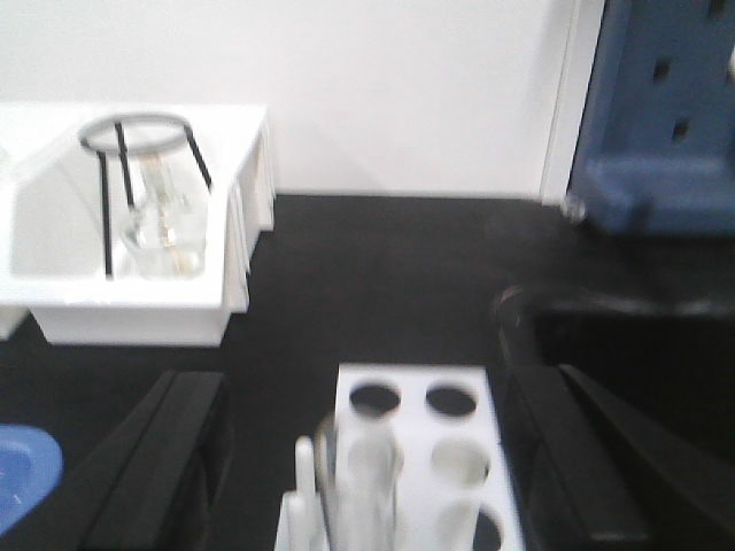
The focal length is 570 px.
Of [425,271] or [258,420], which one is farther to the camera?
[425,271]

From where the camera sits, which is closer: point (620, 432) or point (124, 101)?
point (620, 432)

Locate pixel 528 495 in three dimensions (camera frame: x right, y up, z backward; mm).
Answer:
(26, -38, -93)

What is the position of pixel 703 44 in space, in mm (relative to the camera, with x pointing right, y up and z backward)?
(309, 199, -524)

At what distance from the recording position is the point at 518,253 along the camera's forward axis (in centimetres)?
53.7

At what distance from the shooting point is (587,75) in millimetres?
560

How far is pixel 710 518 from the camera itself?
62mm

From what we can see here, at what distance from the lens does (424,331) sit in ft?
1.450

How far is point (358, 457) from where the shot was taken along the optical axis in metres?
0.225

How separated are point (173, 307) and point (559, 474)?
363 millimetres

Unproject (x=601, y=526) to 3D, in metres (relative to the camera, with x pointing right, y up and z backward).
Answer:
(0.029, -0.032, -0.070)

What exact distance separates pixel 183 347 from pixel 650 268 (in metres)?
0.405

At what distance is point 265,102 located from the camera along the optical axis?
60.3 cm

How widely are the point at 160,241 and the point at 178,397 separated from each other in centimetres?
39.9

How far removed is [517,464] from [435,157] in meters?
0.551

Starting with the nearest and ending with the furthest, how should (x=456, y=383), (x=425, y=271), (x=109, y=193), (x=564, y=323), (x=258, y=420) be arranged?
1. (x=456, y=383)
2. (x=258, y=420)
3. (x=109, y=193)
4. (x=564, y=323)
5. (x=425, y=271)

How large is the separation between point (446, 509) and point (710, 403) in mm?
275

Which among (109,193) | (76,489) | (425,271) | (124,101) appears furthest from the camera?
(124,101)

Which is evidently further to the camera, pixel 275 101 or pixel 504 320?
pixel 275 101

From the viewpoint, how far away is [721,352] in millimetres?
430

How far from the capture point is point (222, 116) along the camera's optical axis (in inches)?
21.54

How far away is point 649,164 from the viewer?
57.7 cm

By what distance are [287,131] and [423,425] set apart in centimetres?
44.8
